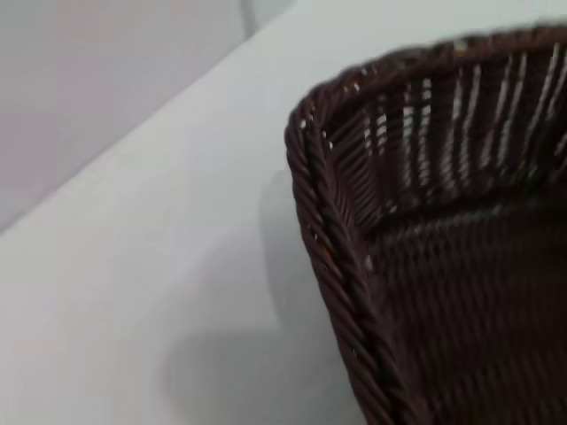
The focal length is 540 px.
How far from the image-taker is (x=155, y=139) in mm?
468

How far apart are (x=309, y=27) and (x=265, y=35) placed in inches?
1.66

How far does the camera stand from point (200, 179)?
441mm

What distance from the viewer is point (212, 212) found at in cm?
42.4

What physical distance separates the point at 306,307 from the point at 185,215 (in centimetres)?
12.3

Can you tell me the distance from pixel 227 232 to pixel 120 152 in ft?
0.422

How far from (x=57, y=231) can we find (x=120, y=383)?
0.141 metres

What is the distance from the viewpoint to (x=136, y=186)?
0.446 meters

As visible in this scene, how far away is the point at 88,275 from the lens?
411 mm

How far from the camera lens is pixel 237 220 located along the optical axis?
0.418 metres

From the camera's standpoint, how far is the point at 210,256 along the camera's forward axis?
40.6cm

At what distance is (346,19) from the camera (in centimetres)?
50.5

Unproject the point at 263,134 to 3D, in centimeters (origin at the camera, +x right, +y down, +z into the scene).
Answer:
(-1.2, -6.8, 45.6)

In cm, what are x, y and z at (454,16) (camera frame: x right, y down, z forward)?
(15.8, -17.8, 48.9)

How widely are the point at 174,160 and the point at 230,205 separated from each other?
0.070 metres

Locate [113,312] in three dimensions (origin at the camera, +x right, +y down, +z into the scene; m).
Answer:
(-0.119, 0.071, 0.393)

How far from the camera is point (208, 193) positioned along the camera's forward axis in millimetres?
434
